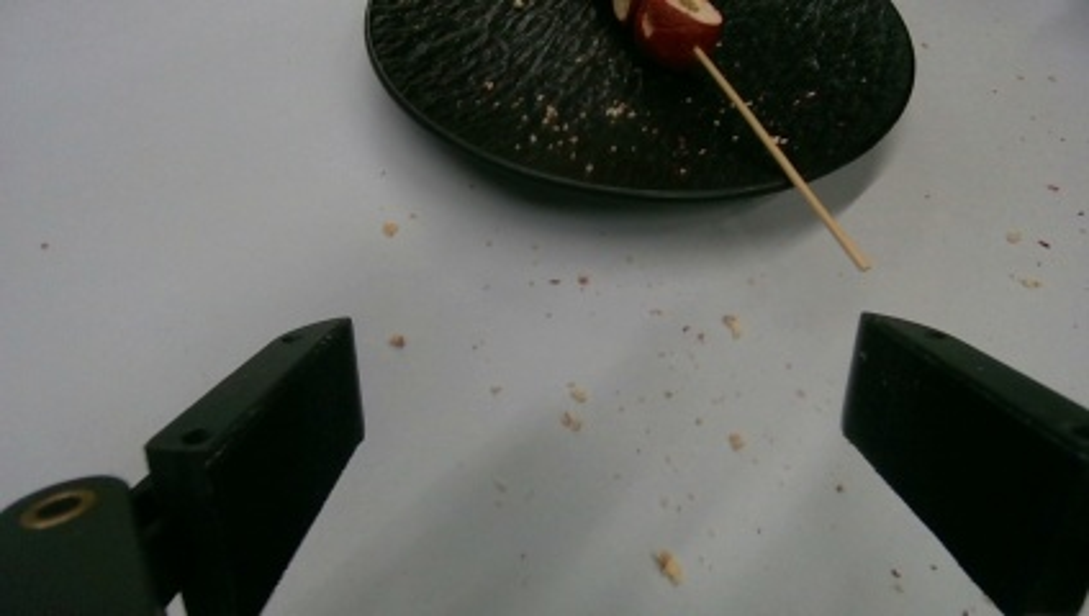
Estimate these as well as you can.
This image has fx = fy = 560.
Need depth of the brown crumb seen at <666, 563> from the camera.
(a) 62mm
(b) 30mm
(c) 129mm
(c)
